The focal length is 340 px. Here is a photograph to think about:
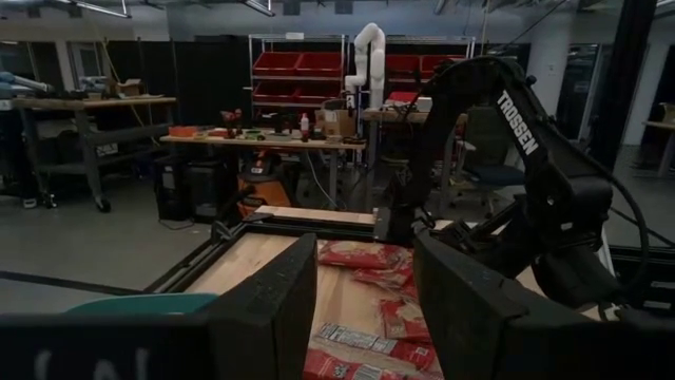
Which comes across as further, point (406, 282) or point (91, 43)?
point (91, 43)

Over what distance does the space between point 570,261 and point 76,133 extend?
4.272 metres

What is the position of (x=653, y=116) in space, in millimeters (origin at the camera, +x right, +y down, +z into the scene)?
(4060, -991, 4377)

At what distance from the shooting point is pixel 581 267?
38.0cm

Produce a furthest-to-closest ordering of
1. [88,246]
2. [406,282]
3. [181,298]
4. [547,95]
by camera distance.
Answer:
[547,95] > [88,246] > [406,282] > [181,298]

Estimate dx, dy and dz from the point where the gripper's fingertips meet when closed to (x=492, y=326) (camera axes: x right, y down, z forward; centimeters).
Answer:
(1.8, 0.6, -4.7)

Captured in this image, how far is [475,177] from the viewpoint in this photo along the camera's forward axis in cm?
320.0

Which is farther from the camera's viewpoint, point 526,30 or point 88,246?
point 526,30

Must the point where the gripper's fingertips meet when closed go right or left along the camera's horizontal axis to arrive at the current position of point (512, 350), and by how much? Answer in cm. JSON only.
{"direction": "right", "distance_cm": 1.9}

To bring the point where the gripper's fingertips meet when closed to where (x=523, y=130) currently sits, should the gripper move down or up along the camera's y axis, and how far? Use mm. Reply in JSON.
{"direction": "up", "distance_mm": 98}

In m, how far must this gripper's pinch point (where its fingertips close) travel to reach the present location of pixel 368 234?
0.681

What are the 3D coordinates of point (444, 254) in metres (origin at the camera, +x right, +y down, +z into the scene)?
(0.027, 0.016, 0.088)

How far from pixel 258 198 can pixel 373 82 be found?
135.5 cm

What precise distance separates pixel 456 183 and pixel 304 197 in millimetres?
1501

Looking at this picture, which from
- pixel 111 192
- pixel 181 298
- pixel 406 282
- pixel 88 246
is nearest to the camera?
pixel 181 298

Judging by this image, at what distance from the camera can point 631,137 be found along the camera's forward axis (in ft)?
14.756

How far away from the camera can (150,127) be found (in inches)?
147.95

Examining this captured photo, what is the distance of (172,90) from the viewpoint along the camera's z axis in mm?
3952

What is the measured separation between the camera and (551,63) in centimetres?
437.7

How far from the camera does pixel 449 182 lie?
3.378 meters

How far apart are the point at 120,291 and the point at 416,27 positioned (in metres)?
4.414

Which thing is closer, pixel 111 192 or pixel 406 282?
pixel 406 282

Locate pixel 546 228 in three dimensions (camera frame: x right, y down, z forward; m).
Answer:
(0.241, 0.041, 0.394)

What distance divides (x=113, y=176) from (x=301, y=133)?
8.514 feet

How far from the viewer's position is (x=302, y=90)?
3631 mm

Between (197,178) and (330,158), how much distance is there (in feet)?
3.964

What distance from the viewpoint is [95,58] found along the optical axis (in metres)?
4.531
